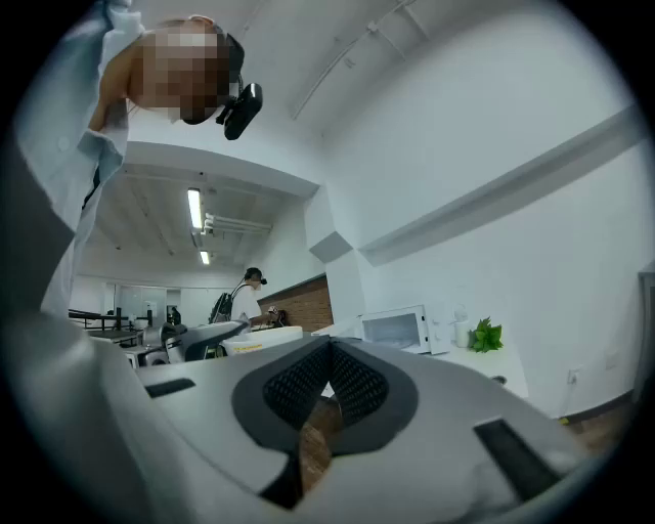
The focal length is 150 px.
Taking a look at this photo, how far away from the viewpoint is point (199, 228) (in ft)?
8.289

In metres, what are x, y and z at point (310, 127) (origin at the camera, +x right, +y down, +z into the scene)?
(-0.217, -1.605, 1.534)

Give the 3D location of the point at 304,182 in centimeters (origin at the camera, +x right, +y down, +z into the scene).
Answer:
(-20.9, -66.7, 125.2)

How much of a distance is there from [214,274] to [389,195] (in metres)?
5.417

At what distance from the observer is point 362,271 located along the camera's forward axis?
111.8 cm

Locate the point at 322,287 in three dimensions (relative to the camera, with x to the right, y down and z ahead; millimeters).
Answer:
(-65, 323, 1774)

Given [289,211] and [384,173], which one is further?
[289,211]

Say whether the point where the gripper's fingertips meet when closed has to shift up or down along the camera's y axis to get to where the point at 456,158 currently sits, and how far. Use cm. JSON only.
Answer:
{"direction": "up", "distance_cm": 60.0}

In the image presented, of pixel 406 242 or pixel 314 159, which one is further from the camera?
pixel 314 159

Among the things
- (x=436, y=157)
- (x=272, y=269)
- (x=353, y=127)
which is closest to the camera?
(x=436, y=157)

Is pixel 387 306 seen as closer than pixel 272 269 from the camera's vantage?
Yes

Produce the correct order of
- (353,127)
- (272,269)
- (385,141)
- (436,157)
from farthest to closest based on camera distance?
(272,269), (353,127), (385,141), (436,157)

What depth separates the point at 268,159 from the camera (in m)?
1.056

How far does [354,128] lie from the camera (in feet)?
3.999

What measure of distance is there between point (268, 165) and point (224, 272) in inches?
188.38

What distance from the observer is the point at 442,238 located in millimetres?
813

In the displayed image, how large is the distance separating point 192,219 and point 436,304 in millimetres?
3501

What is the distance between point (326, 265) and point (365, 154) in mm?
1030

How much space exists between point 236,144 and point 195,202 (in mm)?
1711

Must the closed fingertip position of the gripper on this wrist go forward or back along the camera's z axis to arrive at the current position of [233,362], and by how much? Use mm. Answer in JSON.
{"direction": "back", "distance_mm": 44}

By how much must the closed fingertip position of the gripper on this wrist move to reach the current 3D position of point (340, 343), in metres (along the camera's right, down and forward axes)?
(0.015, 0.003, -0.011)

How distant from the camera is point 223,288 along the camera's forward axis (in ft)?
14.510

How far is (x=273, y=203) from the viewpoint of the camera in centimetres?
277.4

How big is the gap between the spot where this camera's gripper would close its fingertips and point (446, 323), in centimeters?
73.5

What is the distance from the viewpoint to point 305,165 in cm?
128.4

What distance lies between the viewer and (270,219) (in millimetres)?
3109

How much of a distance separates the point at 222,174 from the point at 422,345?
1.723 meters
